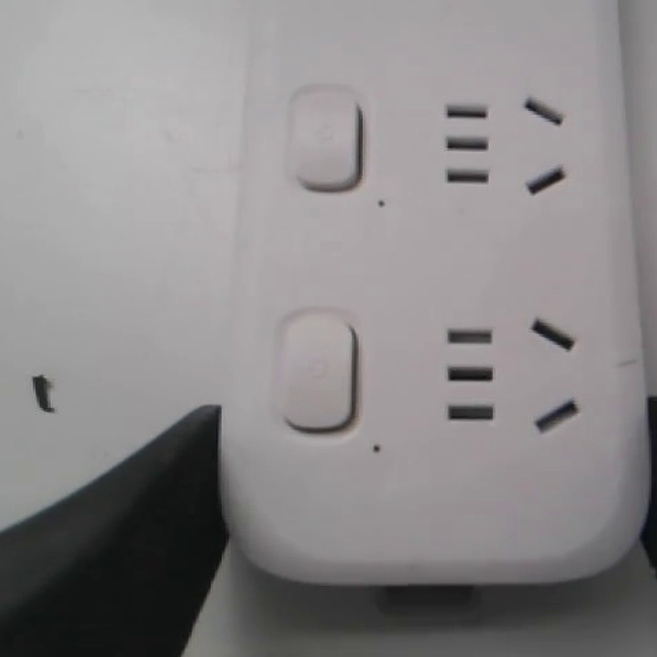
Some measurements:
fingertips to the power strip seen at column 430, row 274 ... 38 mm
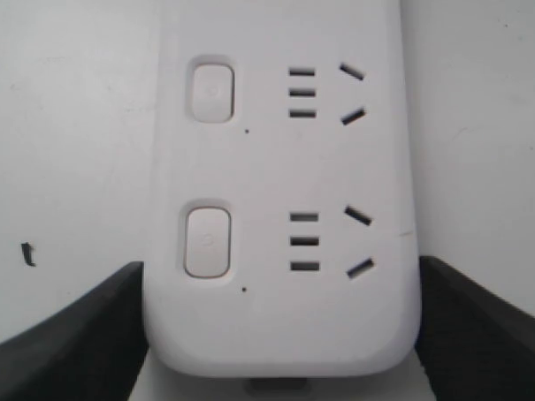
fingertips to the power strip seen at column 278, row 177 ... 37 mm
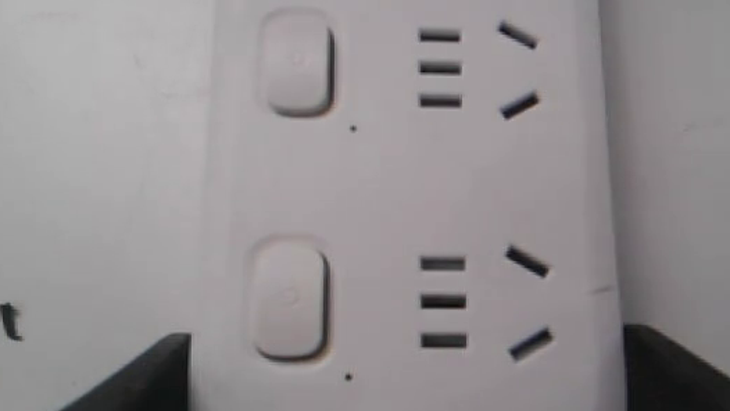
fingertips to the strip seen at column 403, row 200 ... 38 mm
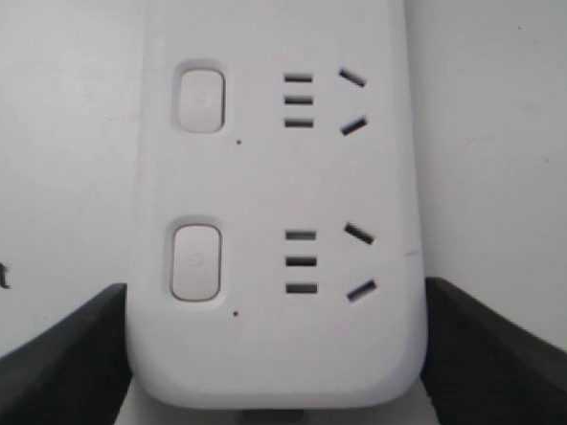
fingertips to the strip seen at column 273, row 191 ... 37 mm
